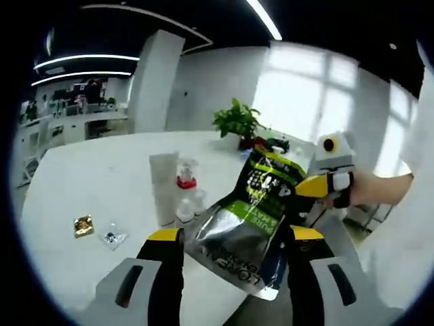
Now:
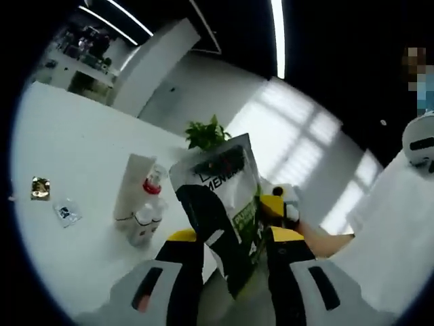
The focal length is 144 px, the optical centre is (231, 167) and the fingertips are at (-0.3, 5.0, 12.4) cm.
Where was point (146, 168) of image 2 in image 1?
[172, 164]
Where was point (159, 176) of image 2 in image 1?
[188, 168]
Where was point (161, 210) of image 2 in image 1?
[201, 199]
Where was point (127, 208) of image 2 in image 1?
[168, 211]
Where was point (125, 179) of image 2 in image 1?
[155, 184]
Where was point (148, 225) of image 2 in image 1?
[191, 220]
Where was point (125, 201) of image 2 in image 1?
[162, 204]
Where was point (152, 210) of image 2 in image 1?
[190, 204]
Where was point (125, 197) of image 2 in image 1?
[160, 201]
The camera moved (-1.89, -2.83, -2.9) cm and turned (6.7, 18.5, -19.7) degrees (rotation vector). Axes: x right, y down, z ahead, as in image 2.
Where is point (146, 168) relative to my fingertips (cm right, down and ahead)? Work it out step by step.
Match in image 1: (172, 164)
Lens distortion: too large to triangulate
Depth by eye ≈ 22.4 cm
Right of the camera ≈ -15.0 cm
Down from the camera ≈ 0.1 cm
Offset = (right, down, depth) − fingertips = (-15.0, 0.1, 22.4) − (-0.3, 5.0, 12.4) = (-14.7, -4.9, 10.0) cm
Between the fingers? no
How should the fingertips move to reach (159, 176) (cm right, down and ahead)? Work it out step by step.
Match in image 1: (188, 168)
Lens distortion: too large to triangulate
Depth by eye ≈ 25.3 cm
Right of the camera ≈ -14.0 cm
Down from the camera ≈ 1.7 cm
Offset = (right, down, depth) − fingertips = (-14.0, 1.7, 25.3) − (-0.3, 5.0, 12.4) = (-13.7, -3.3, 12.9) cm
Between the fingers? no
